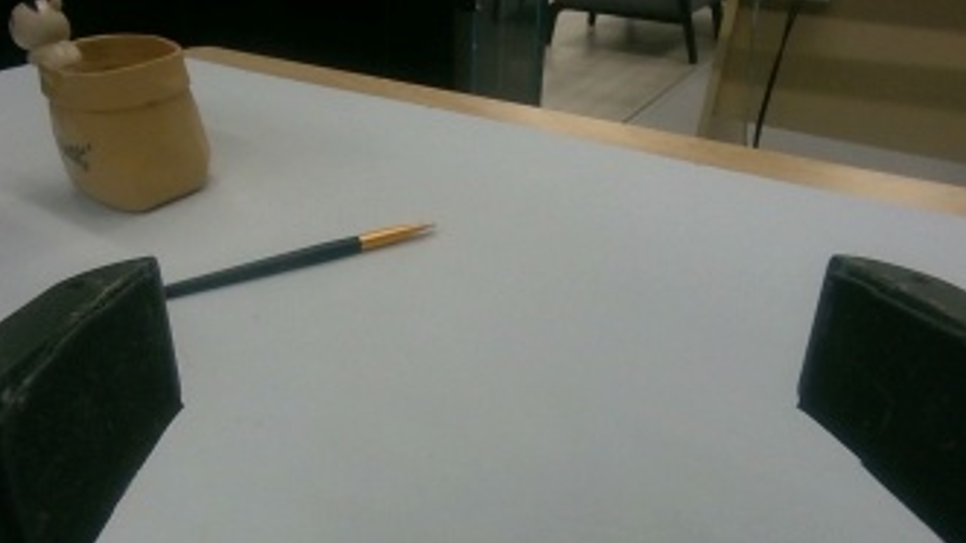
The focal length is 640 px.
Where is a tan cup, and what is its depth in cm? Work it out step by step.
Pixel: (126, 126)
Edge pixels: (56, 140), (193, 101)
Apparent size = sqrt((193 - 56)**2 + (140 - 101)**2) = 142 px
True size ~ 7.4 cm
Depth = focal length * true size / apparent size = 640 * 7.4 / 142 = 33.4 cm
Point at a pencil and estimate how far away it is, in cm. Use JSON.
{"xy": [345, 246], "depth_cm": 30.6}
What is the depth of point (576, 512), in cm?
18.7
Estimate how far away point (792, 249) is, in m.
0.308
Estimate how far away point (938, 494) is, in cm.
7.0
